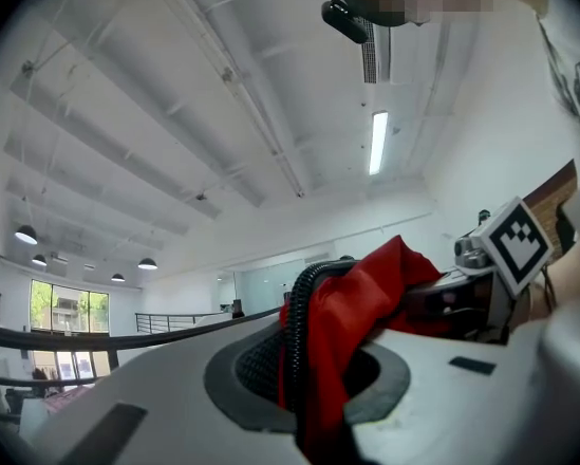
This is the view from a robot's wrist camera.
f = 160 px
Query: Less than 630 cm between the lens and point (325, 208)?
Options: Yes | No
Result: Yes
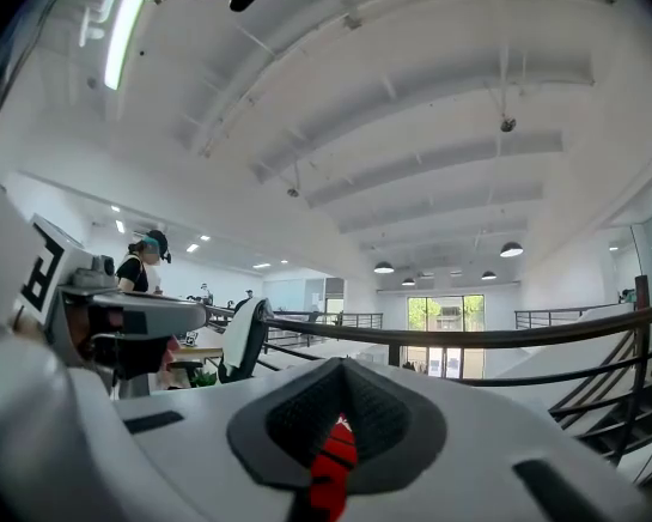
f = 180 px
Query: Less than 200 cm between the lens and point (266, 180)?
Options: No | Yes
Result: No
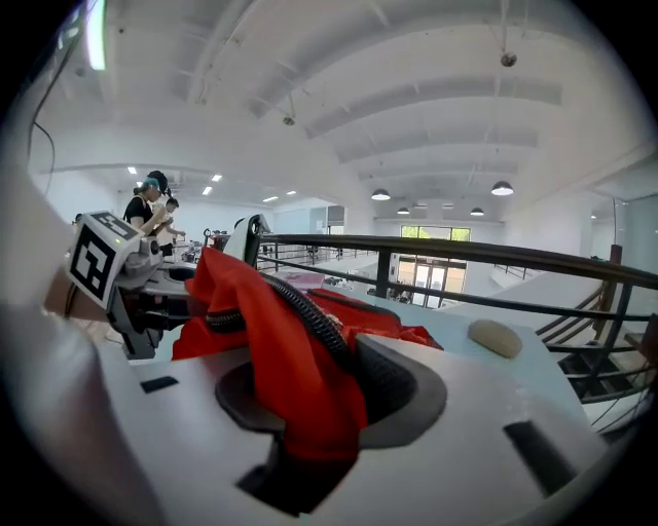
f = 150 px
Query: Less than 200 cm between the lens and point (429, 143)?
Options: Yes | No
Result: No
